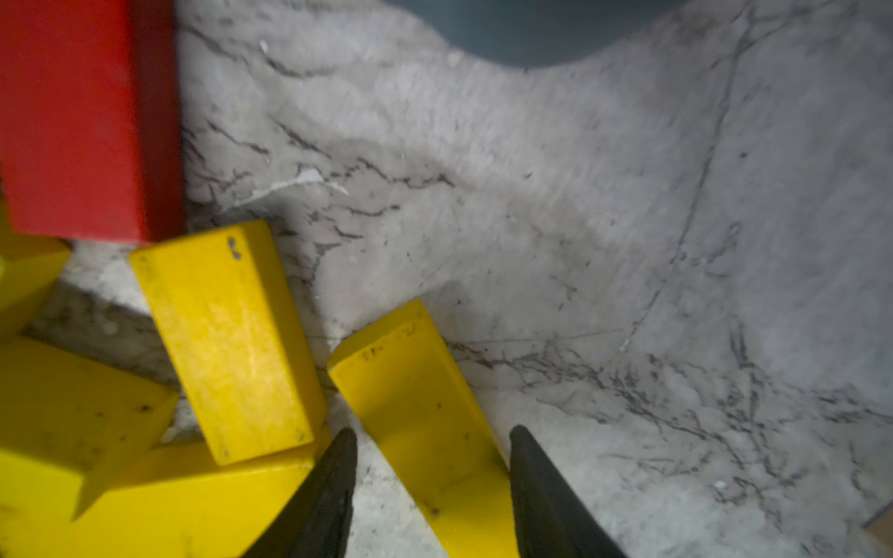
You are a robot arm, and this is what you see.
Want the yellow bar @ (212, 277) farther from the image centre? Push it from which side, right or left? right
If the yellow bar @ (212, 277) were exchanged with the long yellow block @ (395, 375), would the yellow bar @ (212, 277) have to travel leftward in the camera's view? no
